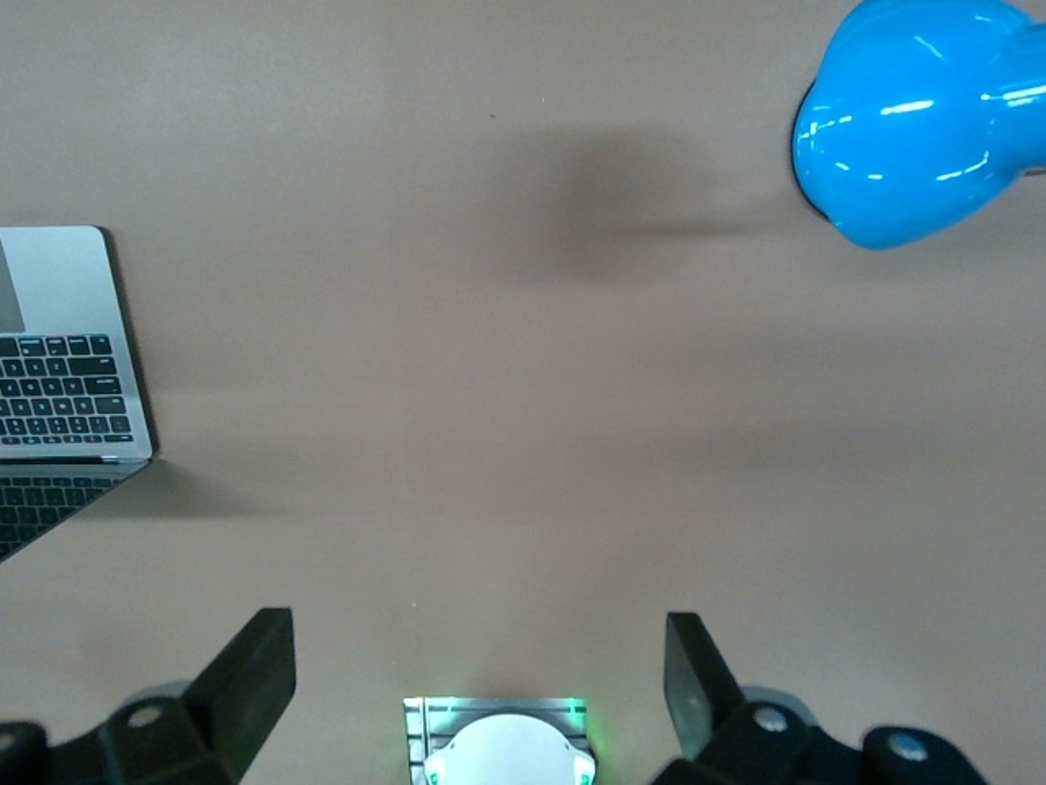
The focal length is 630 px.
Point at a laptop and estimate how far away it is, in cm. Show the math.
Position in the image: (74, 424)
Opposite edges: (76, 226), (76, 511)
Size in pixels = 511 - 226 = 285 px
Actual size: about 23.3 cm
Distance from the camera = focal length * actual size / size in pixels = 630 * 23.3 / 285 = 51.5 cm
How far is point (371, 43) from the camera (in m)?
0.48
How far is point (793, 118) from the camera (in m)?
0.50
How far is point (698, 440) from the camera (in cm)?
58.9
